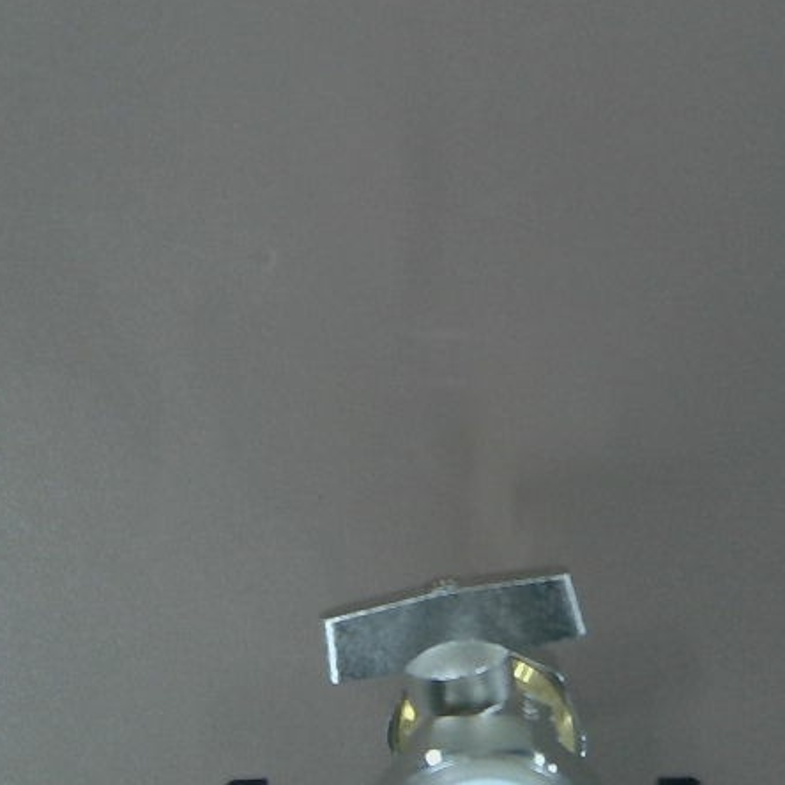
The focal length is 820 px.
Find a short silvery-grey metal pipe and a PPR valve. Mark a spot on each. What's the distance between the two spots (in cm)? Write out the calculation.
Short silvery-grey metal pipe: pixel (460, 678), depth ≈ 15.6 cm
PPR valve: pixel (483, 715), depth ≈ 15.4 cm
Difference in the image plane ≈ 0.7 cm
Depth difference = 15.6 − 15.4 = 0.2 cm
Straight-line distance = √(difference in the image plane² + depth difference²) = √(0.7² + 0.2²) = 0.7 cm
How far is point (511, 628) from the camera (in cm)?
16.0
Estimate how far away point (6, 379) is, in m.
0.218
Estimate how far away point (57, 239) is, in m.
0.214
